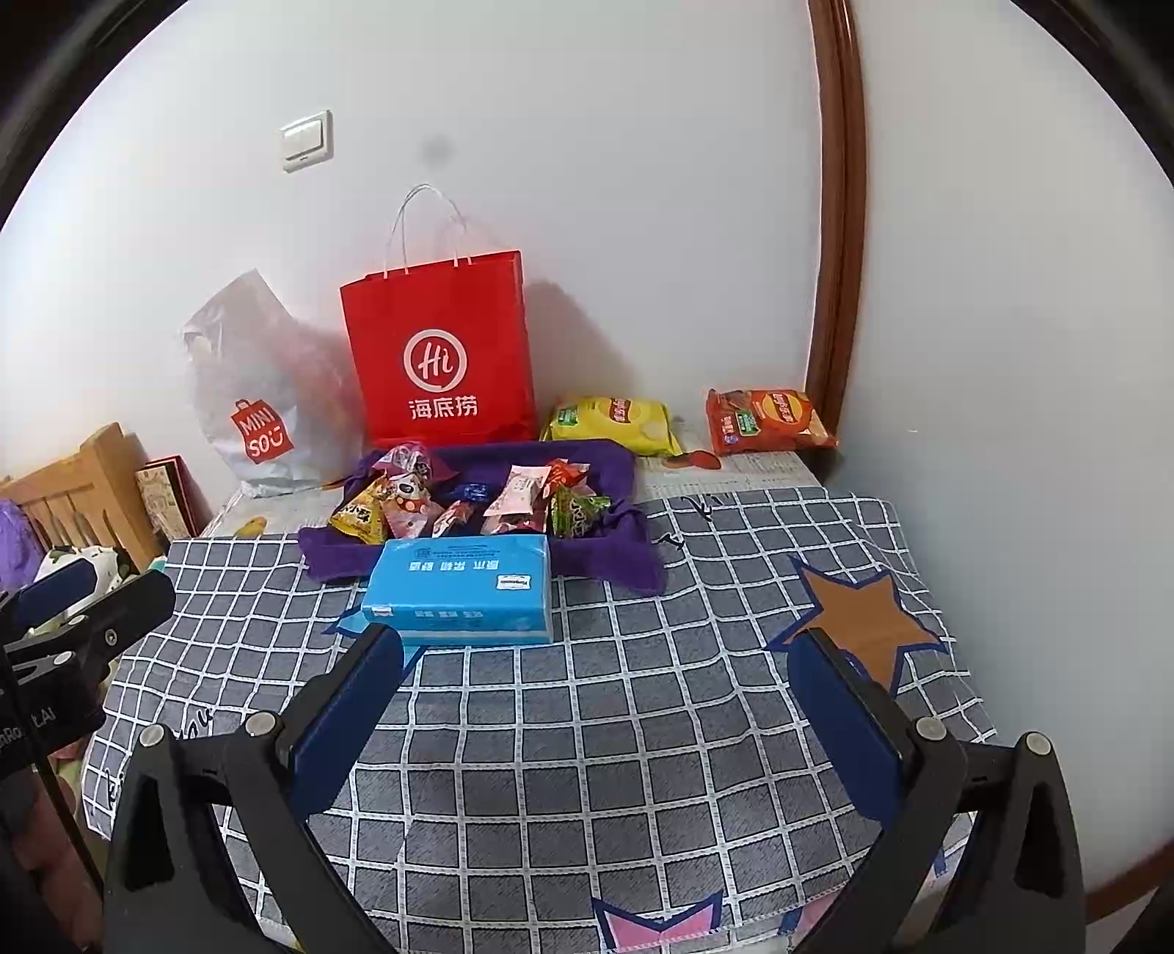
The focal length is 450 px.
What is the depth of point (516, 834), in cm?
23.1
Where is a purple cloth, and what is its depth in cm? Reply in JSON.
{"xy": [617, 555], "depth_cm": 41.6}
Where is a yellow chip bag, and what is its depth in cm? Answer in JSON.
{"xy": [637, 425], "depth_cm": 61.3}
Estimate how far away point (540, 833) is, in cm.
23.3
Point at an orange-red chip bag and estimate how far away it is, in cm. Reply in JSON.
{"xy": [776, 419], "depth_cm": 62.5}
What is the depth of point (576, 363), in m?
0.661
